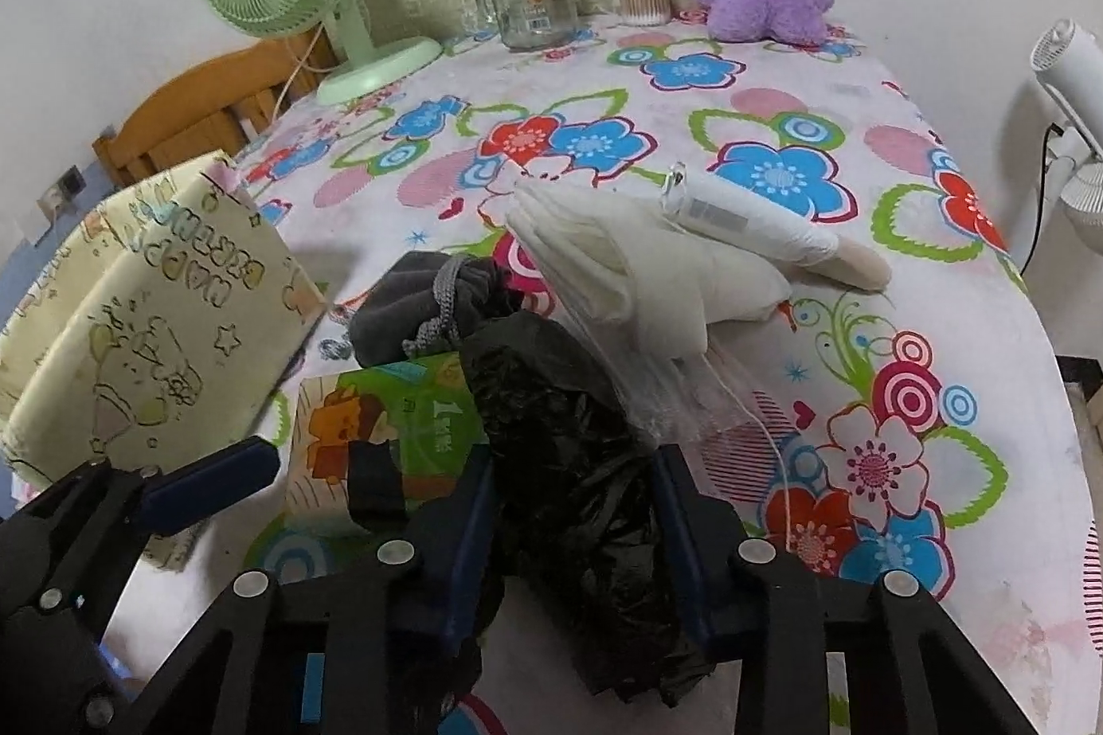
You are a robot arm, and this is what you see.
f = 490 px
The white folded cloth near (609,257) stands 6.0 centimeters high.
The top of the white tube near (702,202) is 5.5 centimeters above the table.
